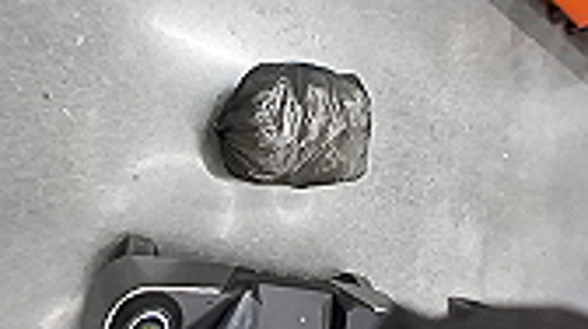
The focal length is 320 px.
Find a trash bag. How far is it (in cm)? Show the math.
Pixel: (292, 127)
Endpoints: (218, 126), (369, 126)
Span in pixels = 369 - 218 = 151 px
Physical span: about 31.8 cm
Distance = focal length * physical span / span in pixels = 320 * 31.8 / 151 = 67.4 cm
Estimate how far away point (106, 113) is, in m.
0.670
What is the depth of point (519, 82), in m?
1.452
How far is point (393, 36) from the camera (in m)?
1.072
